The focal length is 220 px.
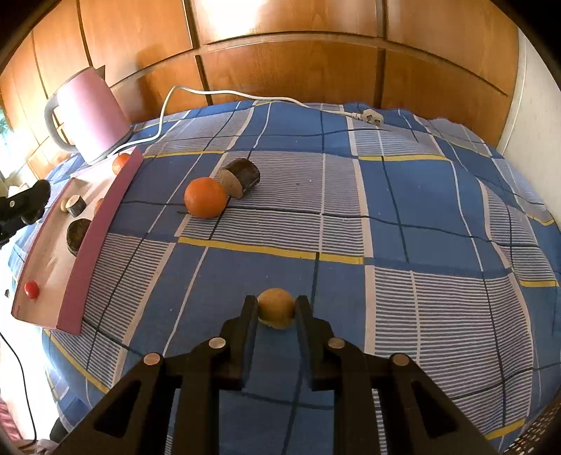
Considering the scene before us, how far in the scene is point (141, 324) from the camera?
0.444 feet

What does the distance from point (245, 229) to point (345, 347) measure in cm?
13.7

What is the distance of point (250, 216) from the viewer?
197 millimetres

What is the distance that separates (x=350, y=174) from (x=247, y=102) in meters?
0.285

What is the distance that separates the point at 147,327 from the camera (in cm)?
13.4

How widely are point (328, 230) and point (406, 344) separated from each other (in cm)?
11.1

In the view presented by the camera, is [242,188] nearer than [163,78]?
Yes

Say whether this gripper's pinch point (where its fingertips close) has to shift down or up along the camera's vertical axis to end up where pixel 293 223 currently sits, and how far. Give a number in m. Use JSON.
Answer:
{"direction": "up", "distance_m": 0.054}

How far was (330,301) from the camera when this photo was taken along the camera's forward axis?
0.463 ft

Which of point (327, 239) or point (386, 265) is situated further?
point (327, 239)

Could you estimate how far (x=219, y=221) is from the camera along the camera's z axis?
0.197m

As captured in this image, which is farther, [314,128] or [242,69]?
[242,69]

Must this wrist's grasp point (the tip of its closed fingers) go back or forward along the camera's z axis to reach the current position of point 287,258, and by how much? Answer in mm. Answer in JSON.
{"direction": "forward", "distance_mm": 37}

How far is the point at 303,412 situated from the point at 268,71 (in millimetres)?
522

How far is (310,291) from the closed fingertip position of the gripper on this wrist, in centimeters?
3.0

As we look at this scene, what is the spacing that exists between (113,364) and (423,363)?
0.227 meters

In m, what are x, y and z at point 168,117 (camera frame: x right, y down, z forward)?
(-0.261, -0.310, 0.409)

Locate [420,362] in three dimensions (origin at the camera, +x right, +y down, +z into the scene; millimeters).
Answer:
(96, 79, 104)

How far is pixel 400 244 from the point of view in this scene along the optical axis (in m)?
0.163

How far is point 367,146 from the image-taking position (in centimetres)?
24.2

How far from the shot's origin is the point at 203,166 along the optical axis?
258mm

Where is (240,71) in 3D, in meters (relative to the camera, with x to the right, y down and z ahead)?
(-0.076, -0.372, 0.350)

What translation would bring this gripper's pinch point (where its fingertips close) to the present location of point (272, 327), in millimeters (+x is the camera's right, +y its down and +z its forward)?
(-3, 18, 4)

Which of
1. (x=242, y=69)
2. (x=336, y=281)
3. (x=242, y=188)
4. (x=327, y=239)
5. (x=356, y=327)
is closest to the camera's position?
(x=356, y=327)

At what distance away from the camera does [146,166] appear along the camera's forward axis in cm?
28.0

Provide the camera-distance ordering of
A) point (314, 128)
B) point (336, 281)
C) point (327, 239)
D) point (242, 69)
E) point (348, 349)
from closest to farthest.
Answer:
point (348, 349), point (336, 281), point (327, 239), point (314, 128), point (242, 69)

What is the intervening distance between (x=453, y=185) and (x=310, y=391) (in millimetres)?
259
